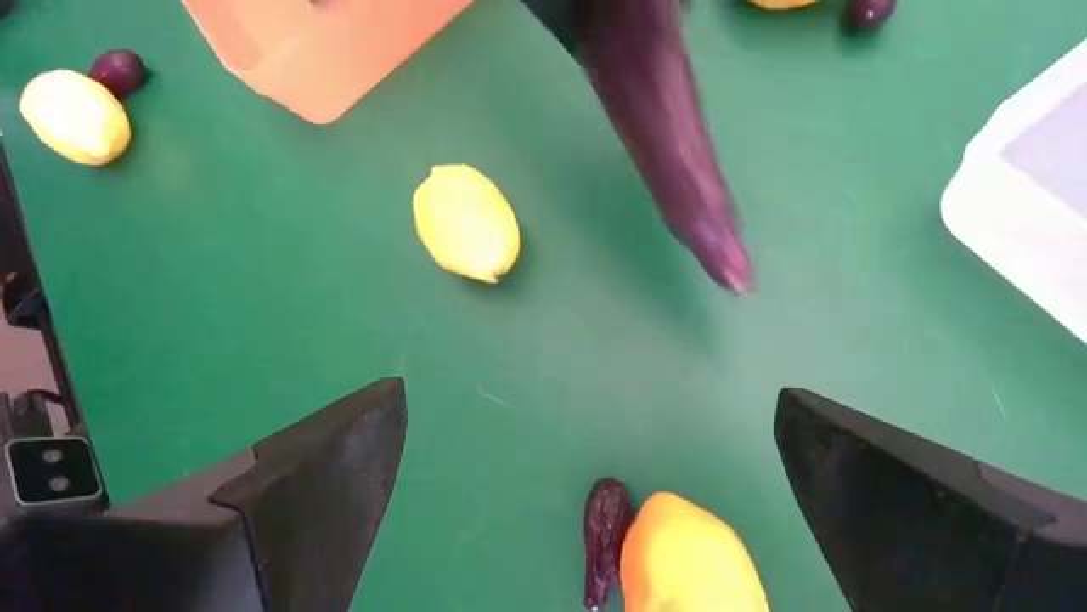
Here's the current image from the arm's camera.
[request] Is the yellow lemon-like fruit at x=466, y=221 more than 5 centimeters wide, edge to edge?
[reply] yes
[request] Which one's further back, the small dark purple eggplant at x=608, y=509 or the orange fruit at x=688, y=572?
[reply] small dark purple eggplant
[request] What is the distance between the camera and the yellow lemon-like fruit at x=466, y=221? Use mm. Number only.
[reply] 272
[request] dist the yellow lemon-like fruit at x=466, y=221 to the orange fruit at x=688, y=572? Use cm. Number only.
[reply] 18.2
